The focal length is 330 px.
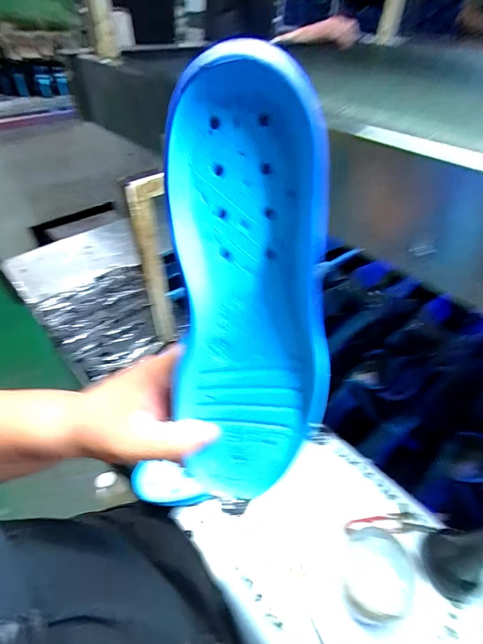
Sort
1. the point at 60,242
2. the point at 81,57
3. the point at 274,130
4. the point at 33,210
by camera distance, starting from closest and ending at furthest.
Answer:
the point at 274,130
the point at 81,57
the point at 60,242
the point at 33,210

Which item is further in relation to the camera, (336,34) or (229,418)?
(336,34)

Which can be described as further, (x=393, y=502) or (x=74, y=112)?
(x=74, y=112)

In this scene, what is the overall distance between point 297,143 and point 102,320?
2.077 feet

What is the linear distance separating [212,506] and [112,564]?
0.181m

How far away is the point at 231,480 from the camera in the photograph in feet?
0.795

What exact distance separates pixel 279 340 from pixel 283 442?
77mm

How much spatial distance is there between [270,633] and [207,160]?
1.495 ft

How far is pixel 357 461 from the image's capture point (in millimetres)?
487

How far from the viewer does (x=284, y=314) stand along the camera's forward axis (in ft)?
0.661

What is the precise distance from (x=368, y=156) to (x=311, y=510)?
0.421 m

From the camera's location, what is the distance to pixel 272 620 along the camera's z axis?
36.3cm

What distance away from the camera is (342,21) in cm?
79.9

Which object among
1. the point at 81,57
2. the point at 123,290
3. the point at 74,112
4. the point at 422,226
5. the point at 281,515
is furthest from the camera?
the point at 74,112

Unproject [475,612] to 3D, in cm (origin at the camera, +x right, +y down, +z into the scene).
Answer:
(26.4, 32.7, 37.7)

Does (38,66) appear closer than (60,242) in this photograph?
No

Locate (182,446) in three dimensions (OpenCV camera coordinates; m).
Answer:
(-0.039, 0.082, 0.221)

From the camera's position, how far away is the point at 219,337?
0.212 meters

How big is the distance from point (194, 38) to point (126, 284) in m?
0.487

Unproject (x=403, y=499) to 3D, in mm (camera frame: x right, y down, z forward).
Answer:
(220, 241, 454)

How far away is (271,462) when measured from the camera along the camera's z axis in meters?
0.239

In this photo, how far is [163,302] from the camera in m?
0.520

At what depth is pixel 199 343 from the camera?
214 mm
